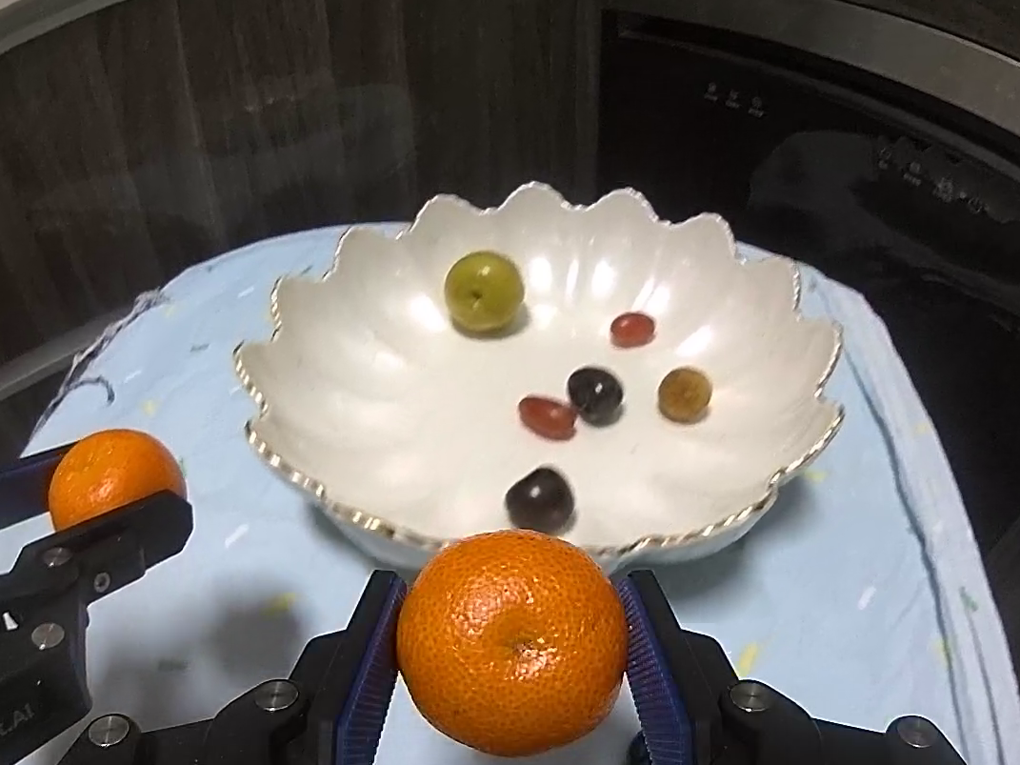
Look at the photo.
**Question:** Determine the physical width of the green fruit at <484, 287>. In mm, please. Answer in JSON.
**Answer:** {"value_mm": 46}

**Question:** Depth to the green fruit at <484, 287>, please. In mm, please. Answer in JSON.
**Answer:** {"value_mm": 331}

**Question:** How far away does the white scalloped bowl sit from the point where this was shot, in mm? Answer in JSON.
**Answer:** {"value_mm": 309}

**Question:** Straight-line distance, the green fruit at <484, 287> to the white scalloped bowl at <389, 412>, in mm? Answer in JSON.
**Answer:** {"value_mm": 90}

